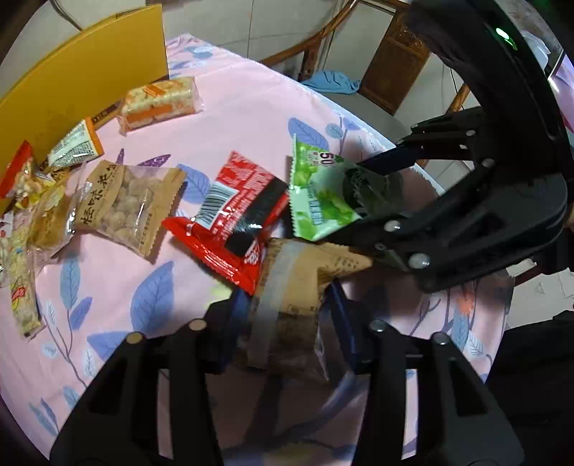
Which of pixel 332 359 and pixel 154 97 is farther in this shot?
pixel 154 97

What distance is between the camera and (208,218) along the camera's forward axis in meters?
0.114

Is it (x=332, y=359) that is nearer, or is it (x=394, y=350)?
(x=394, y=350)

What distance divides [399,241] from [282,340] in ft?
0.230

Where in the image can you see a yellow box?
(72, 89)

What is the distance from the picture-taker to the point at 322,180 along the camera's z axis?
13.9cm

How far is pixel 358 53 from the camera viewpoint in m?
0.693

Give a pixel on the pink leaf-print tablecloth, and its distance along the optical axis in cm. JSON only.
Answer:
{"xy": [250, 107], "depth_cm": 20.1}

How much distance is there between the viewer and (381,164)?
0.156 metres

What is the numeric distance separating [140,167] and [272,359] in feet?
0.496

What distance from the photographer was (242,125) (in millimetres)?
187

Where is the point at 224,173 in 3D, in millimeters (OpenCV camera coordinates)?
(-37, -33, 127)

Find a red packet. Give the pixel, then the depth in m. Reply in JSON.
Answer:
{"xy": [233, 214], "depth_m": 0.117}

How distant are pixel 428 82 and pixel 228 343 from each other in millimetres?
952

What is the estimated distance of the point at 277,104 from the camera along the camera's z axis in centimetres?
20.9

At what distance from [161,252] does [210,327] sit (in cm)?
7.5

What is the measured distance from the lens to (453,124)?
108mm

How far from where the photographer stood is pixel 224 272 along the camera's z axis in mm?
110

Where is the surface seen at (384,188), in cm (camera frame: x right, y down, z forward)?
(8.0, -3.2, 16.6)

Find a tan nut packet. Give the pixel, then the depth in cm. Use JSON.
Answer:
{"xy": [125, 208], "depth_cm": 11.7}

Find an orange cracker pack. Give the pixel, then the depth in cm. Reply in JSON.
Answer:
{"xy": [161, 100], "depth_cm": 15.9}

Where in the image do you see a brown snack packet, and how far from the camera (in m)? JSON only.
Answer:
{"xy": [294, 297], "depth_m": 0.093}

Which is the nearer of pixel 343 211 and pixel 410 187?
pixel 343 211
